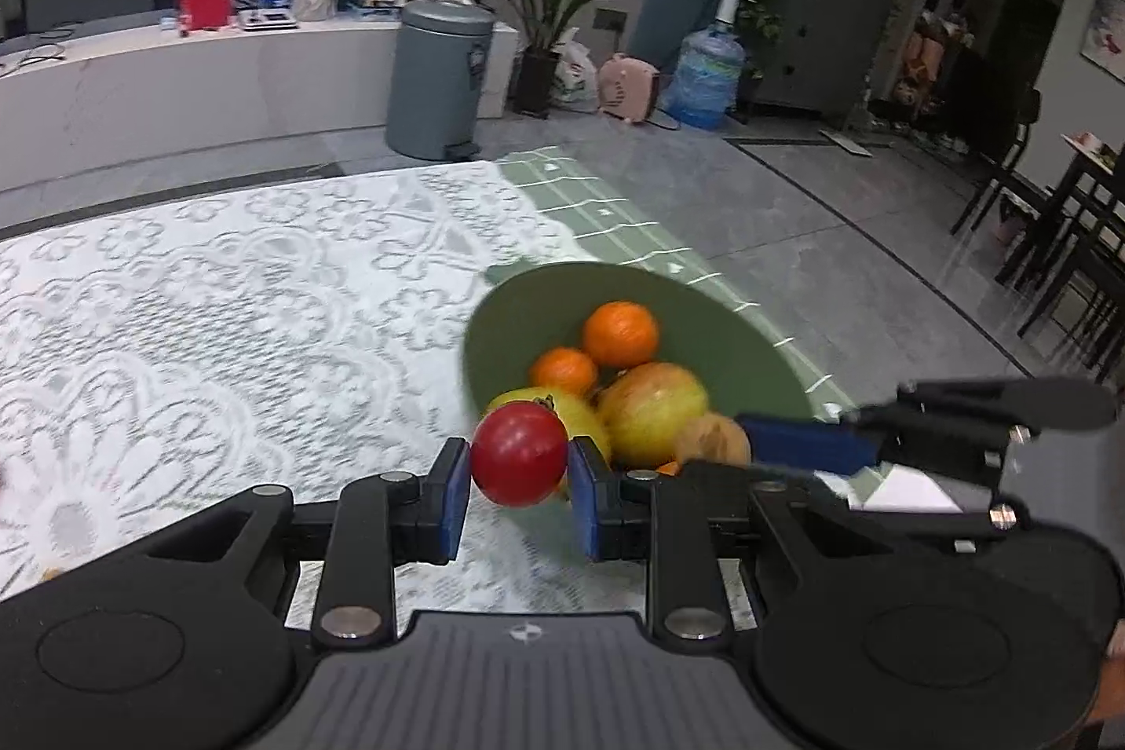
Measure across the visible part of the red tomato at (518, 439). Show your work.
Physical size ≈ 2.8 cm
Opposite edges: (518, 401), (518, 506)
Size in pixels = 506 - 401 = 105 px
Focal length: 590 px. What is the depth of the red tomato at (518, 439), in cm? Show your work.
Distance from the camera = focal length · physical size / size in pixels = 590 · 2.8 / 105 = 15.7 cm
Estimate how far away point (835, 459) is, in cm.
17.5
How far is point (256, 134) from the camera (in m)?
1.44
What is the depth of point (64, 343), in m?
0.31
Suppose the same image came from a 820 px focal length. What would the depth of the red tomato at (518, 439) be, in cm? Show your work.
Distance from the camera = focal length · physical size / size in pixels = 820 · 2.8 / 105 = 21.9 cm
